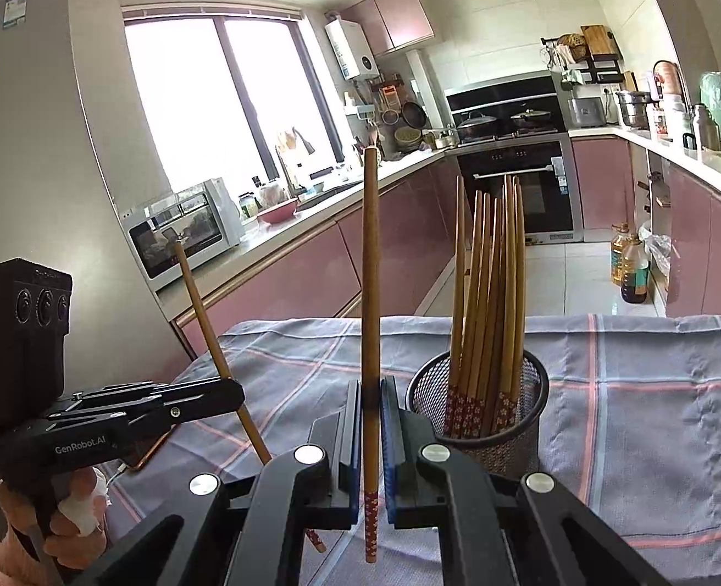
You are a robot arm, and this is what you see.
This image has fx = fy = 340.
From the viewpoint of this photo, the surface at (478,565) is 0.041 metres away.
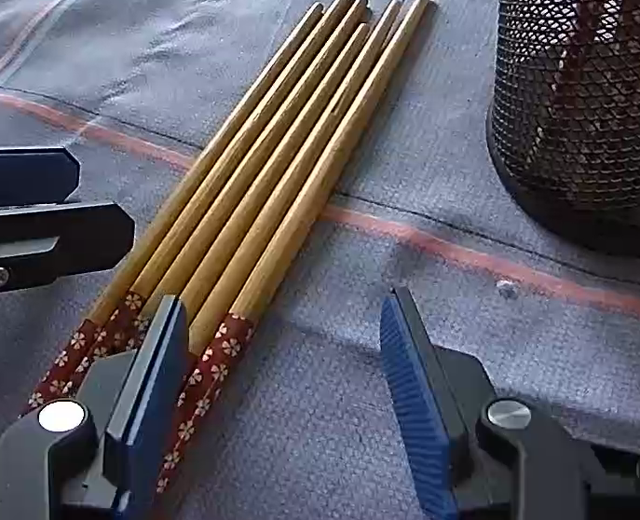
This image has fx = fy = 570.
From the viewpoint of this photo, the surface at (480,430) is 0.082 metres away.
